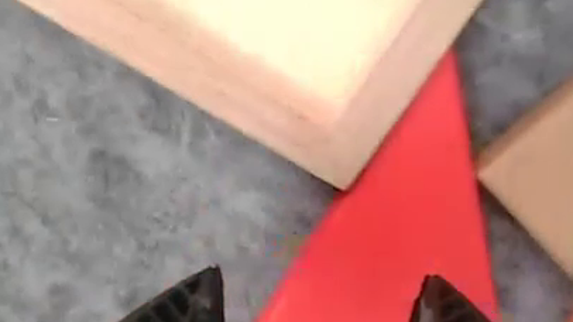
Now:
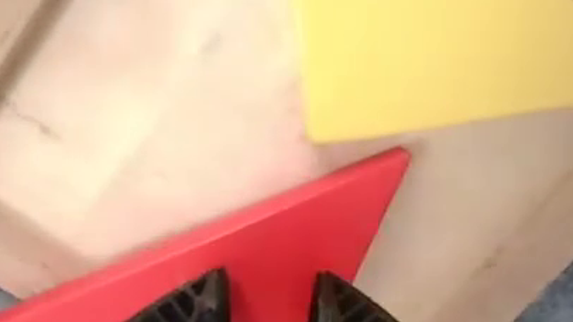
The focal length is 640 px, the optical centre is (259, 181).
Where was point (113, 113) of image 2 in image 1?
out of view
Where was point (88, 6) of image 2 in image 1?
out of view
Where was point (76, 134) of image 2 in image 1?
out of view
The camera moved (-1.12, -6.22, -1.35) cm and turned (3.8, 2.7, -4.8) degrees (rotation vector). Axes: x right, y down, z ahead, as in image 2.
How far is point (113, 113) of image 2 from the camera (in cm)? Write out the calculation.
Same point in image 1: out of view, so can't triangulate
Estimated depth ≈ 12.7 cm
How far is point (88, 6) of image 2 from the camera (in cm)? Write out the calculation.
Same point in image 1: out of view, so can't triangulate
Estimated depth ≈ 11.9 cm
